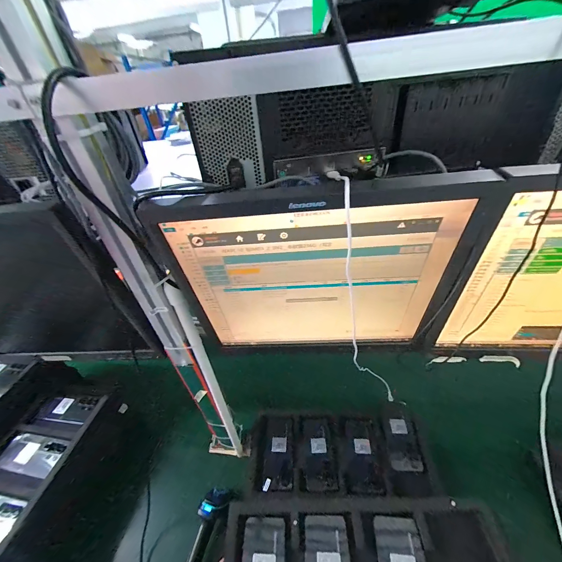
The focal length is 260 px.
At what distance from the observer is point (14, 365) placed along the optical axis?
774 mm

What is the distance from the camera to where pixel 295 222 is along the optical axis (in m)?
0.284

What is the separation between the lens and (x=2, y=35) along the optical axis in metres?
0.196

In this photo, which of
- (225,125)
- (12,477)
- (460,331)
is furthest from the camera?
(12,477)

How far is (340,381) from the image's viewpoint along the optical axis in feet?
2.707

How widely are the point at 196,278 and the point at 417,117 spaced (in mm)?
371

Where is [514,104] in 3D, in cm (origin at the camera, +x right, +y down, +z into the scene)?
(30.6, -23.1, 33.6)

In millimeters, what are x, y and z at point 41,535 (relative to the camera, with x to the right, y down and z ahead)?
(-512, 544, 548)

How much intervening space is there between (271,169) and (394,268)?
21.3cm

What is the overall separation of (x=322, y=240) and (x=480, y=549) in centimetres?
60.1

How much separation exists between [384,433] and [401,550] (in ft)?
0.979

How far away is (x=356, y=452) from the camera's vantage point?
0.699 meters

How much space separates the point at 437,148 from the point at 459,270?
0.613ft

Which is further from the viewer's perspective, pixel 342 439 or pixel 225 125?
pixel 342 439

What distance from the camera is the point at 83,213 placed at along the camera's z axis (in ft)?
0.985

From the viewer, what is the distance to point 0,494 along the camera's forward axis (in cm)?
57.5

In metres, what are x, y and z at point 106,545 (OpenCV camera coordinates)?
(-0.402, 0.610, 0.591)

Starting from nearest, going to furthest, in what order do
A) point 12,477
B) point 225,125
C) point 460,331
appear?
point 225,125 < point 460,331 < point 12,477

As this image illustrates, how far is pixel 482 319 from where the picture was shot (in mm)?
382

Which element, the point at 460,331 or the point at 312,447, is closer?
the point at 460,331

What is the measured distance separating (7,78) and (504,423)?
1.006 m

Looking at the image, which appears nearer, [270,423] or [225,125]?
[225,125]

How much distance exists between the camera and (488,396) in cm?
66.1
